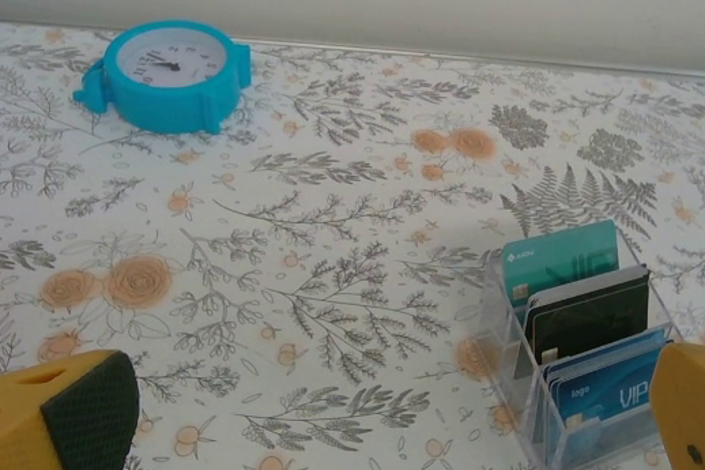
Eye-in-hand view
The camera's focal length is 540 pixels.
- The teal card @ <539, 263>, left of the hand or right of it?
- Right for the teal card @ <539, 263>.
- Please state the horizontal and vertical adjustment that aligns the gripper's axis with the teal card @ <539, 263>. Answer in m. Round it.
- Shift 0.09 m right and 0.12 m down.
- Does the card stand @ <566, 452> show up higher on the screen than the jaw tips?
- No.
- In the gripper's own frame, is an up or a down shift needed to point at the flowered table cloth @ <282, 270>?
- Shift down.
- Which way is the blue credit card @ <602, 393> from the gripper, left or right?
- Right.
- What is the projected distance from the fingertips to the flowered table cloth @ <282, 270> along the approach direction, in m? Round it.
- 0.23 m along the approach axis.
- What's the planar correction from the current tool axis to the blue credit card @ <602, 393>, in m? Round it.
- Shift 0.12 m right and 0.17 m down.
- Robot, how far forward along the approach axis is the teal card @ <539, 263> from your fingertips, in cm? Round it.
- 20 cm ahead.
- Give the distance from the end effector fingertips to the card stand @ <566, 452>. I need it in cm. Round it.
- Distance is 24 cm.
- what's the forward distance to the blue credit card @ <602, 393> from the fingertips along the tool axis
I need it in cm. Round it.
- 15 cm ahead.
